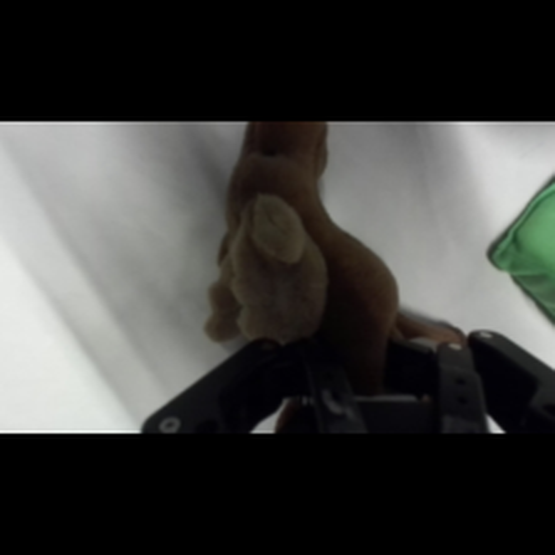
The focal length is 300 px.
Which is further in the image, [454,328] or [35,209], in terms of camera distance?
[454,328]

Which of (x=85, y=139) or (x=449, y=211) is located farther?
(x=449, y=211)

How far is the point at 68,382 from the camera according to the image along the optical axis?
0.185 metres

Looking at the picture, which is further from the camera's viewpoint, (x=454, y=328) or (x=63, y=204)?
(x=454, y=328)

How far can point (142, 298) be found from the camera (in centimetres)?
17.8

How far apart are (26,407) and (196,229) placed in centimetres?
15.5

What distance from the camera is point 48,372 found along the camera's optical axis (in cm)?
18.3

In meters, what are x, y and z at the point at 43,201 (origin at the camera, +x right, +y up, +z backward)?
(-0.129, 0.044, -0.165)

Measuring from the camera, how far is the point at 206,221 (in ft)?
0.568

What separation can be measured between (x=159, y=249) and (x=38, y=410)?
129 millimetres

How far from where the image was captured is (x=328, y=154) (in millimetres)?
171

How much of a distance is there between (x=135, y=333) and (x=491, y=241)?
227 mm

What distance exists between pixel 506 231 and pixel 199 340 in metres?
0.203

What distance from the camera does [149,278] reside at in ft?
0.580

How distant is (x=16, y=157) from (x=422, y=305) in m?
0.248

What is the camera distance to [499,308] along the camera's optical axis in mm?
195

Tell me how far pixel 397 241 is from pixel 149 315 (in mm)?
157

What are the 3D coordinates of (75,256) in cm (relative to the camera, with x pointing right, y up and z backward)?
(-11.6, 1.4, -17.1)

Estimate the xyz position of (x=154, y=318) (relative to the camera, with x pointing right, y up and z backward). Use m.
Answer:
(-0.075, -0.023, -0.181)

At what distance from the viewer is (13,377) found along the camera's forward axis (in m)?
0.182

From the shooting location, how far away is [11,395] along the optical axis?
0.602ft
